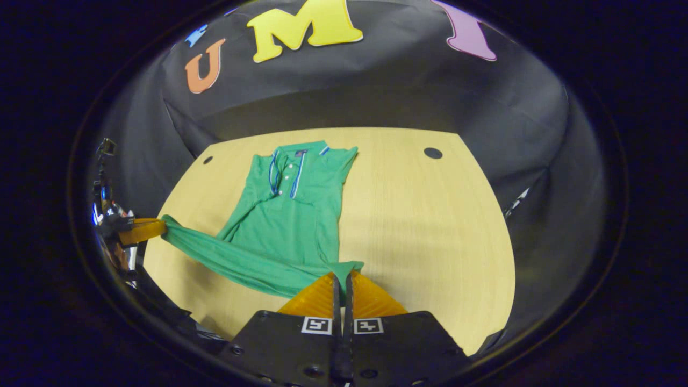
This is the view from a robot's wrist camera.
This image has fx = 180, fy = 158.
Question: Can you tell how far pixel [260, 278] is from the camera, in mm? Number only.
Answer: 229

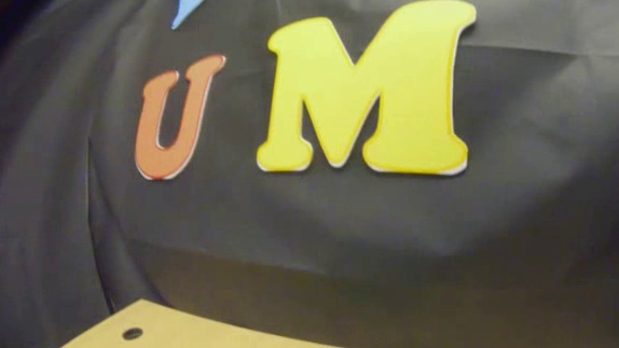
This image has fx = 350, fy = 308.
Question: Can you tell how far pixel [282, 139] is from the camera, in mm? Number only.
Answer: 570

